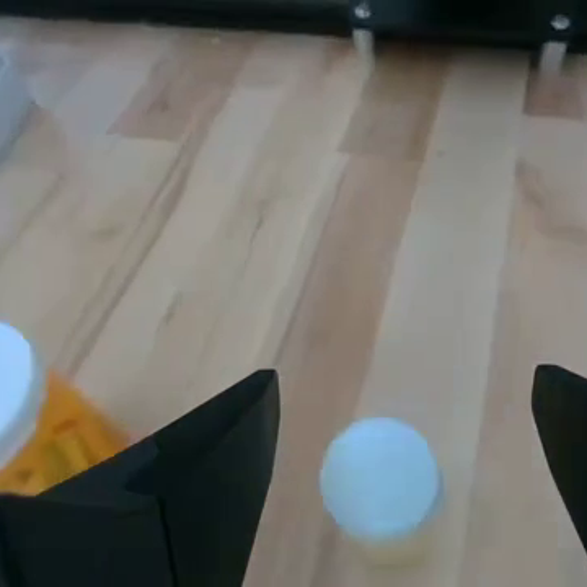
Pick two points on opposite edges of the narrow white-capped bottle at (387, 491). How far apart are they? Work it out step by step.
Physical size ≈ 2.7 cm
Opposite edges: (320, 491), (442, 491)
Apparent size = 442 - 320 = 122 px
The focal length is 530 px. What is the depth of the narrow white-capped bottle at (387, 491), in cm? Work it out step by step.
Depth = focal length · physical size / apparent size = 530 · 2.7 / 122 = 11.7 cm
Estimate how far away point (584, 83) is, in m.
0.283
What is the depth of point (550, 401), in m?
0.096
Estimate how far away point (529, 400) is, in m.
0.188
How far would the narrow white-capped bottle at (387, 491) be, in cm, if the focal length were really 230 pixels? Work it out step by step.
Depth = focal length · physical size / apparent size = 230 · 2.7 / 122 = 5.1 cm
